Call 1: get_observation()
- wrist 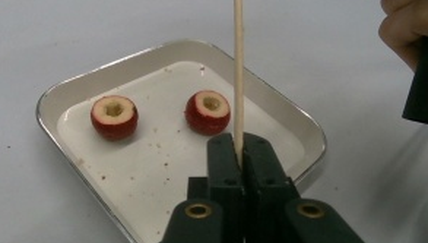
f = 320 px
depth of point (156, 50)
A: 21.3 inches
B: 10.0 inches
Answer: B: 10.0 inches
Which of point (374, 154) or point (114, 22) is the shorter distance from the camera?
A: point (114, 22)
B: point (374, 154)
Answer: B: point (374, 154)
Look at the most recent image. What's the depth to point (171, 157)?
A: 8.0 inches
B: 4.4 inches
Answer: A: 8.0 inches
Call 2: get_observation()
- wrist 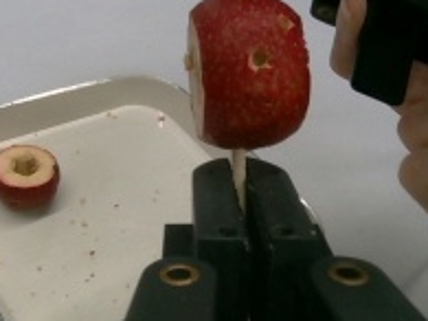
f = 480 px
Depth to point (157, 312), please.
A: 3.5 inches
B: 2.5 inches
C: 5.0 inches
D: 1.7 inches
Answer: B: 2.5 inches
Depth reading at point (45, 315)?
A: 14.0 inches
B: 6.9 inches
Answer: B: 6.9 inches
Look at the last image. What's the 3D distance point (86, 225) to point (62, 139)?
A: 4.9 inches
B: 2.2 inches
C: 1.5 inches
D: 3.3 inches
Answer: B: 2.2 inches
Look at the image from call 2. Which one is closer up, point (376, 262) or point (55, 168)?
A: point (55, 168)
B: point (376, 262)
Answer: A: point (55, 168)
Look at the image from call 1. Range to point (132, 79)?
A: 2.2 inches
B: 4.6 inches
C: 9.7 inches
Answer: C: 9.7 inches
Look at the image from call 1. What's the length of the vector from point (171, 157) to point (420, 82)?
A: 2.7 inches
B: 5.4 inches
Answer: B: 5.4 inches
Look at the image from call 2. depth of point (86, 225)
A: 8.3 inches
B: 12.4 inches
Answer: A: 8.3 inches
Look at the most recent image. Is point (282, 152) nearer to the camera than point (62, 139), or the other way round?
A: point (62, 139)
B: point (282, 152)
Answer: A: point (62, 139)
